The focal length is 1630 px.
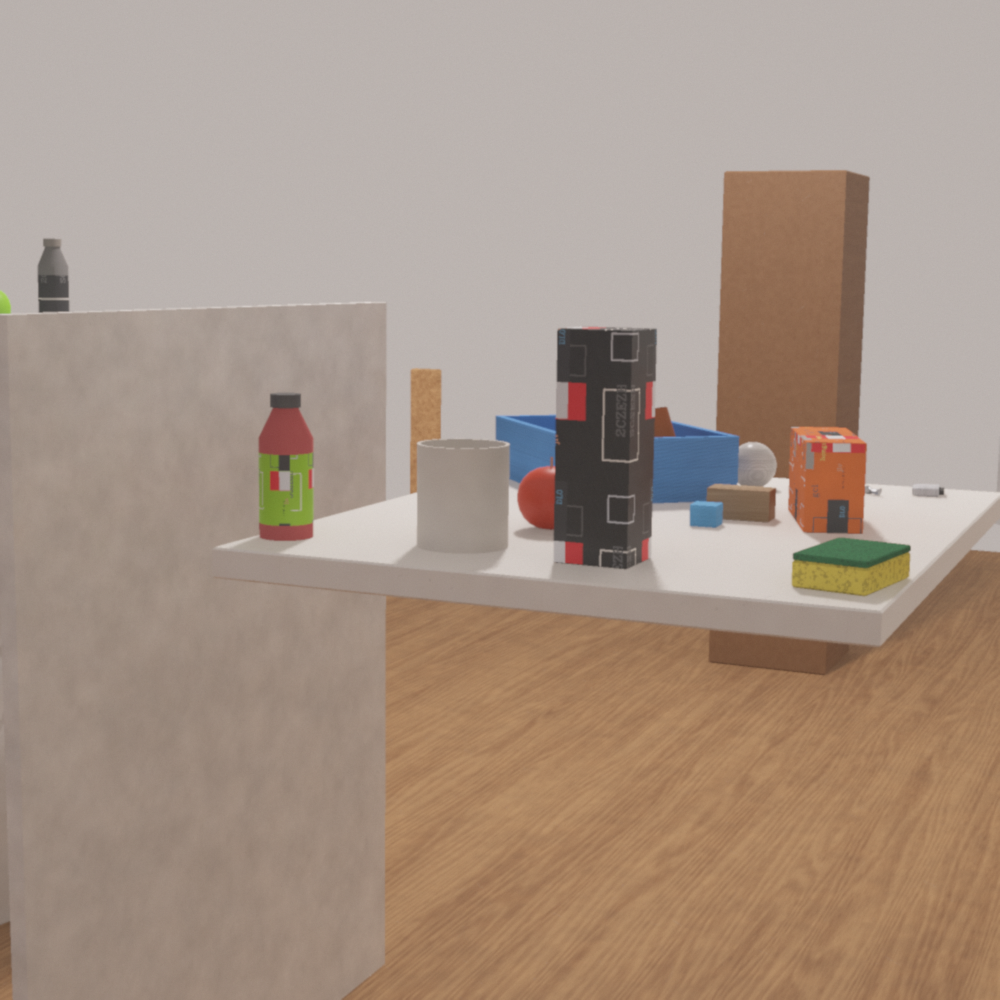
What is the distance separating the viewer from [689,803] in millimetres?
3204

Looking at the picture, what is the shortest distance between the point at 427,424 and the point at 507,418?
10.716ft

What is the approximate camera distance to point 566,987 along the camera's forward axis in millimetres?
2380

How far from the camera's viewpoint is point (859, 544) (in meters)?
1.425

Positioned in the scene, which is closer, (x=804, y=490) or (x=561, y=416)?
(x=561, y=416)

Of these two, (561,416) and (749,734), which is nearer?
(561,416)

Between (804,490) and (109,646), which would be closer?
(804,490)

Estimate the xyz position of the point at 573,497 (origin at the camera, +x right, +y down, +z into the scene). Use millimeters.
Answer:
(66, -2, 1467)

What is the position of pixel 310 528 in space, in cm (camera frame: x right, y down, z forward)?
(-18.6, 2.8, 159.6)

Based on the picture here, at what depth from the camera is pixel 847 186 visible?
13.329 ft

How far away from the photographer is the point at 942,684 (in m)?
4.149

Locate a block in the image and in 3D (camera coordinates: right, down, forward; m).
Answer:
[744,502], at (0.261, 0.003, 1.739)

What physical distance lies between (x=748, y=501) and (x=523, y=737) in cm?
198.4

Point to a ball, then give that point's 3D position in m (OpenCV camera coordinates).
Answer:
[755, 465], at (0.309, -0.042, 1.967)

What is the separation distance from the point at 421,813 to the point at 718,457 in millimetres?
1463

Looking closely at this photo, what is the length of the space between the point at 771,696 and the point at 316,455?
2.133 metres

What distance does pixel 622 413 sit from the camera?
1437 millimetres

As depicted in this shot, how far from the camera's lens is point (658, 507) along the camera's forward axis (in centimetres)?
183.3

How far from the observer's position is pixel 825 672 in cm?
422.3
